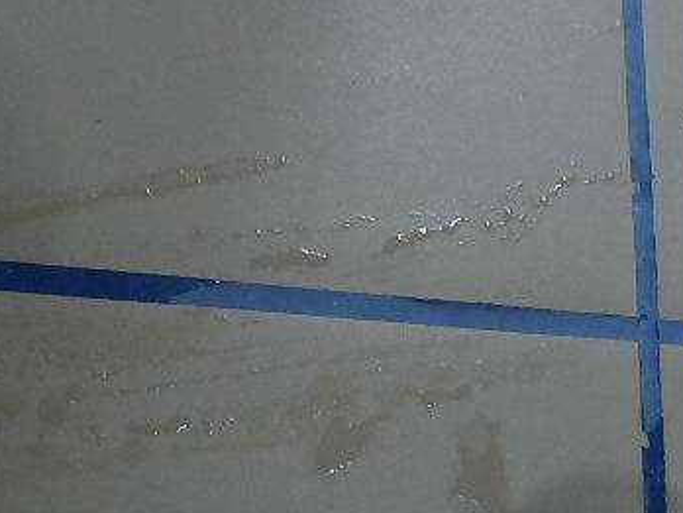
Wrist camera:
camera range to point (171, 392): 31.5 cm
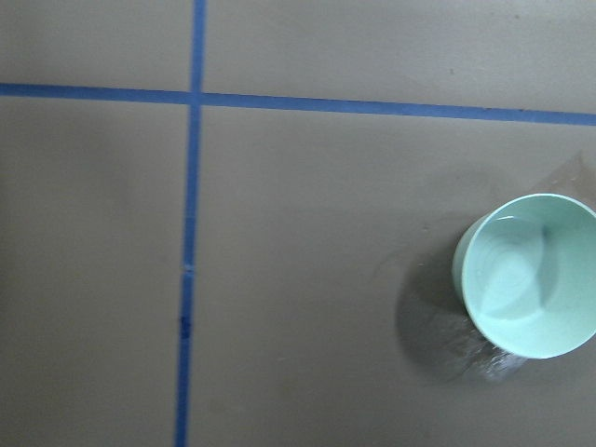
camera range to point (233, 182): 34.2 cm
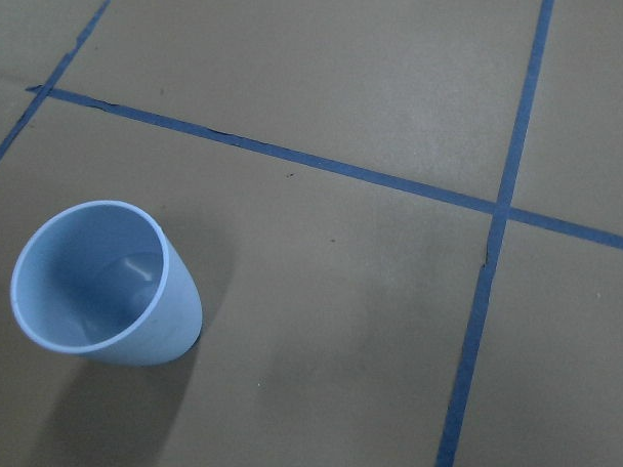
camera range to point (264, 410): 29.8 cm
